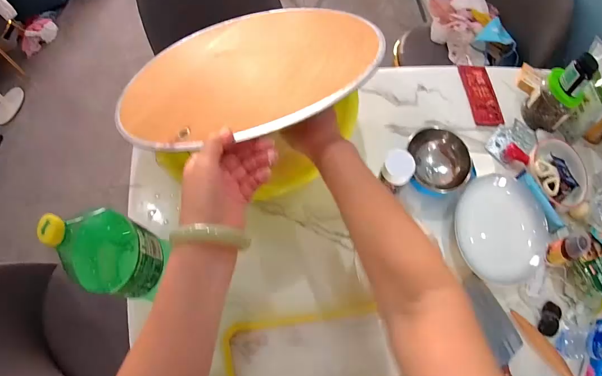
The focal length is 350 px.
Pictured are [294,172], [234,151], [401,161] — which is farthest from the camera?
[294,172]

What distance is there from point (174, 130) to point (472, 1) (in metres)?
1.19

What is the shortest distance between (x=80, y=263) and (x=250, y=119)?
26.8 centimetres

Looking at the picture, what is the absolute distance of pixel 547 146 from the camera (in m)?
0.58

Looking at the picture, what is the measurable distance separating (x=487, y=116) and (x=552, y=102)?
0.16 metres

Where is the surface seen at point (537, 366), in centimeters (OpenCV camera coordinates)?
(43.8, 32.5, 46.2)

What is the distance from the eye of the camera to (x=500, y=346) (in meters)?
0.50

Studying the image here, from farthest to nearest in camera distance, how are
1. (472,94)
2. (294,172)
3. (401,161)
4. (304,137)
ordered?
(472,94) → (294,172) → (401,161) → (304,137)

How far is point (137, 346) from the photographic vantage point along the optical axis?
25.8 centimetres

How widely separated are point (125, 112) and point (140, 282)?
0.23 metres

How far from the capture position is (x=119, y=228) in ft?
1.17

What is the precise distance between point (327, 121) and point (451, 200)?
0.31 m

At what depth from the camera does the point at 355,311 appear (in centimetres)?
51.2

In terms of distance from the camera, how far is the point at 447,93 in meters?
0.69

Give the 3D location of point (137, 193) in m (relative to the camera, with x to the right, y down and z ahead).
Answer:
(-0.325, 0.010, 0.631)

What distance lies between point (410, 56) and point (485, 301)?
0.91 meters

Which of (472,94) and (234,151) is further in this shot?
(472,94)

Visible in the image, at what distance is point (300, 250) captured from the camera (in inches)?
22.86

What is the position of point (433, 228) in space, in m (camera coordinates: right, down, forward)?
(0.238, 0.072, 0.584)

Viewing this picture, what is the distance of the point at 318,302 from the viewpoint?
1.744ft

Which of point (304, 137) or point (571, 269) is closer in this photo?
point (304, 137)

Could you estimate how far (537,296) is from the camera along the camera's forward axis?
526mm
